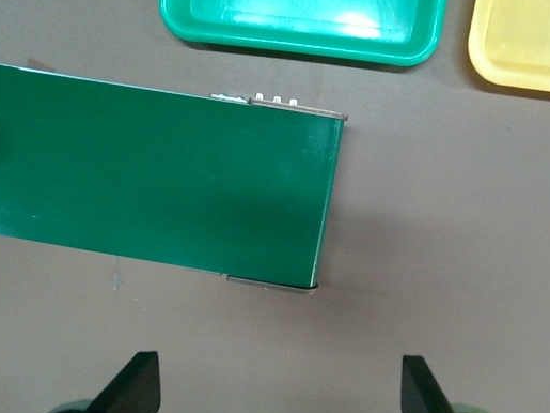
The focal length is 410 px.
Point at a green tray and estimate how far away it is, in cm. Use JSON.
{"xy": [374, 9], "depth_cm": 38.1}
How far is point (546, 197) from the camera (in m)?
0.411
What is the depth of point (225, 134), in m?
0.342
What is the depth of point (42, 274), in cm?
45.4
